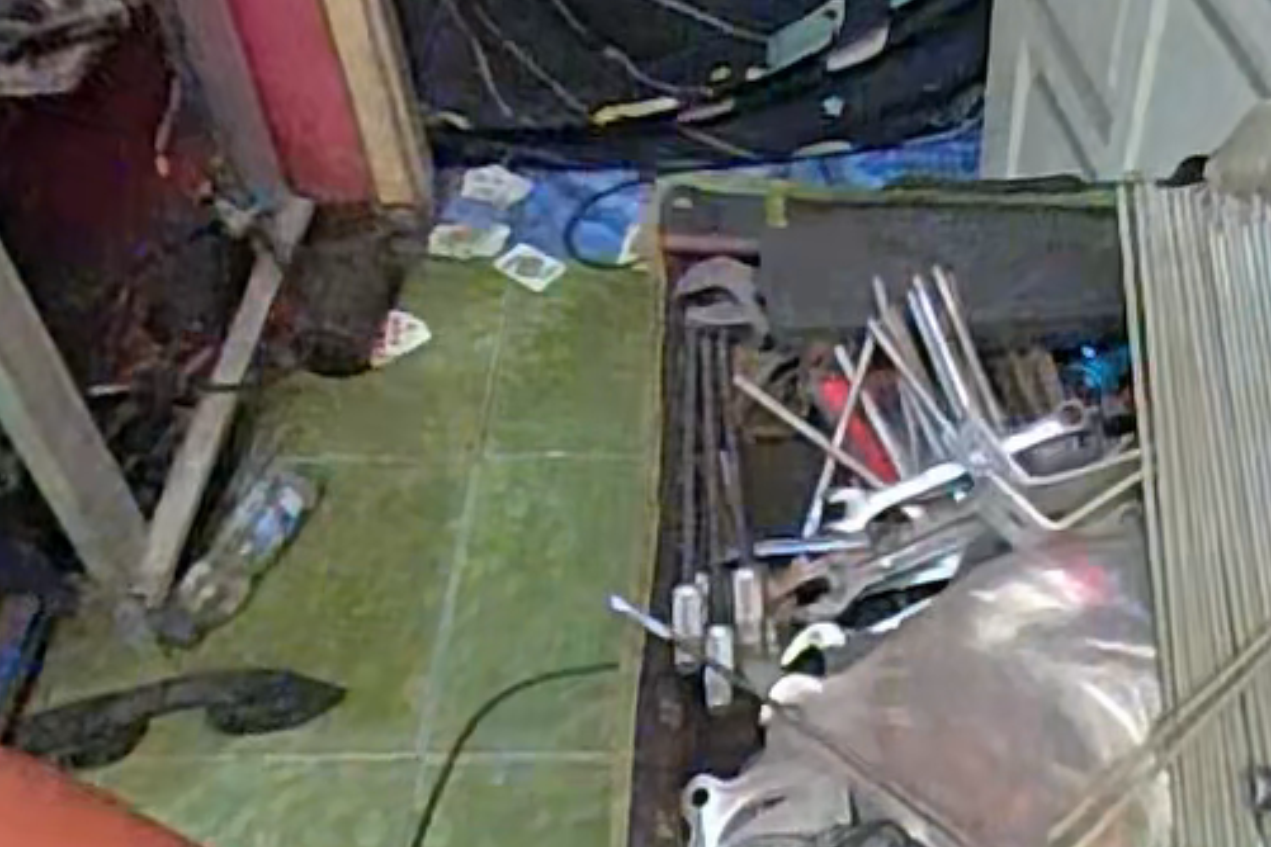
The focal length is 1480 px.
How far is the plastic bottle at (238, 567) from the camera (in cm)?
164.1
